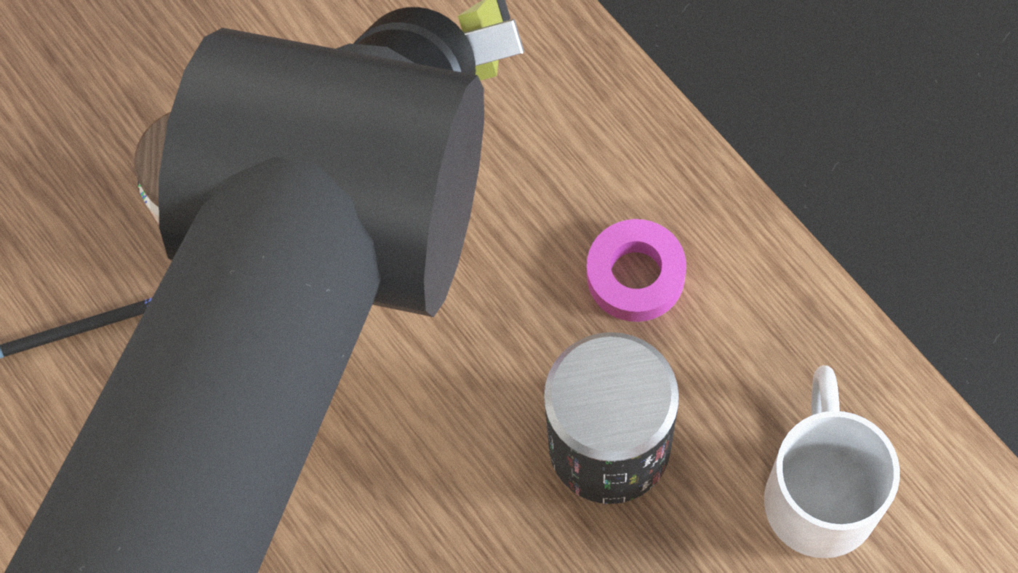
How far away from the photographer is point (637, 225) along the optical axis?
1.087 metres

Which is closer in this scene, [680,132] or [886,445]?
[886,445]

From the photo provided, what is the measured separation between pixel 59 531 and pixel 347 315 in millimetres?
141

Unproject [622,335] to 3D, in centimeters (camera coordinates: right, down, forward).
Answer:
(6.3, 2.7, 96.9)

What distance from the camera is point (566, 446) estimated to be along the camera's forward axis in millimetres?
955

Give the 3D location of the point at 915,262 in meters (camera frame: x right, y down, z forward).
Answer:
(0.432, -0.025, 1.848)

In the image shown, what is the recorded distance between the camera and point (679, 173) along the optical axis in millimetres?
1119

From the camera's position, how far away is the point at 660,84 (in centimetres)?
114.2

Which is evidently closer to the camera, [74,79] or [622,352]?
[622,352]

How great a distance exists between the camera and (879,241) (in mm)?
1858

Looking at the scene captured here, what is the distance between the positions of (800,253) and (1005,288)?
2.665 ft

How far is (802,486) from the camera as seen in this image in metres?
1.040

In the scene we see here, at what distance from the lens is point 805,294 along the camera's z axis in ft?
3.564

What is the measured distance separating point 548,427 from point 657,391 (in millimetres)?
68

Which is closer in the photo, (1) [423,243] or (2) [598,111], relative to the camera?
(1) [423,243]

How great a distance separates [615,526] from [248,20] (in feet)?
1.388

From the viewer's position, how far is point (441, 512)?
3.440 ft
